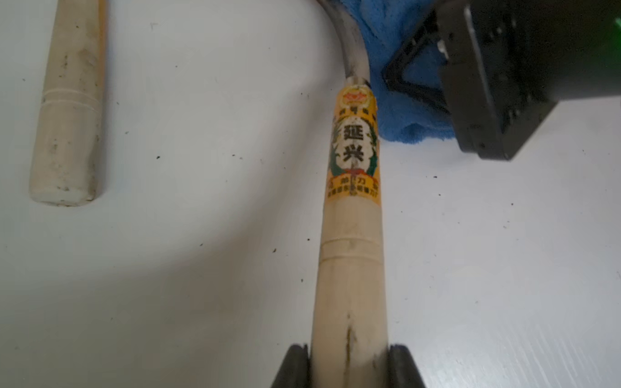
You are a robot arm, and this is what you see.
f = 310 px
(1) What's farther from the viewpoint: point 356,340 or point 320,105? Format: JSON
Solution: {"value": "point 320,105"}
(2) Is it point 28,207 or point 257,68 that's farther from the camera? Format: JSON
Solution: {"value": "point 257,68"}
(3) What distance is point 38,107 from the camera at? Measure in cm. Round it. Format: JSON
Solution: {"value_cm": 19}
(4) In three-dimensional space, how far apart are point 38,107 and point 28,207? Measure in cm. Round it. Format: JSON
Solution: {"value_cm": 5}
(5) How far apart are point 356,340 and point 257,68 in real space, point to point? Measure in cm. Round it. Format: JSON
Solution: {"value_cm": 18}
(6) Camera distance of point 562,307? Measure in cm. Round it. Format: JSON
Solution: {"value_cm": 18}
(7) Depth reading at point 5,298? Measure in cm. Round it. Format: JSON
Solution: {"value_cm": 16}
